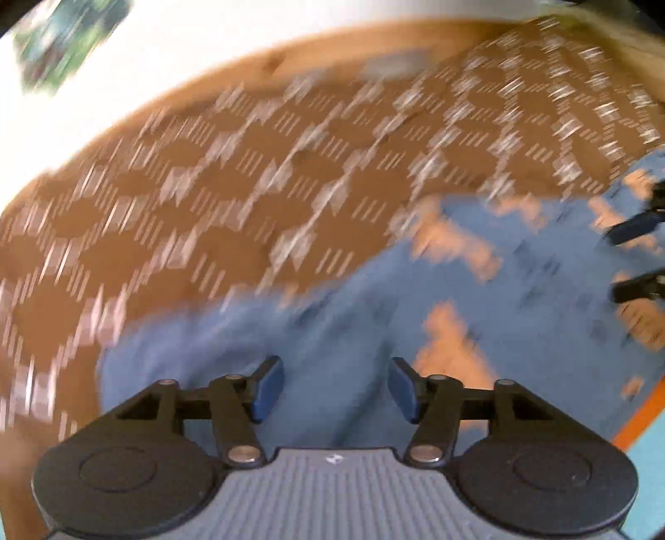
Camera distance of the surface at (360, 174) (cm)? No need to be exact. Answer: 32 cm
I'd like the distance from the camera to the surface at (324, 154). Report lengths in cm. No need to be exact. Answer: 35 cm
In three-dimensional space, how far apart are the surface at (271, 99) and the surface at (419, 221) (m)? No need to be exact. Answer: 0.28 m
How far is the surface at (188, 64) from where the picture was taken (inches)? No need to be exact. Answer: 15 in
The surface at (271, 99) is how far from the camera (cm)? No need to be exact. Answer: 38 cm
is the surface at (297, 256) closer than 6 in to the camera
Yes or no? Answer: No
